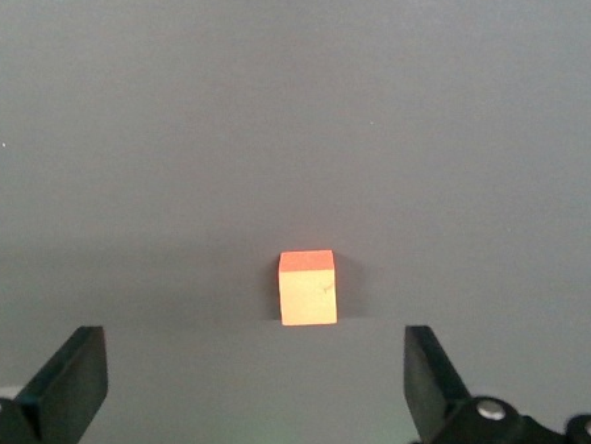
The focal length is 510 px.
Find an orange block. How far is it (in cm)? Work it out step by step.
Pixel: (306, 273)
Edges: (305, 252), (309, 324)
Apparent size = √((309 − 305)² + (324 − 252)²) = 72 px
Real size ≈ 8.0 cm
Distance from the camera = focal length × real size ÷ apparent size = 510 × 8.0 ÷ 72 = 56.7 cm
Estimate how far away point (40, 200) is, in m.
0.615
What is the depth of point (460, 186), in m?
0.585
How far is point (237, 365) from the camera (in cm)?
64.1
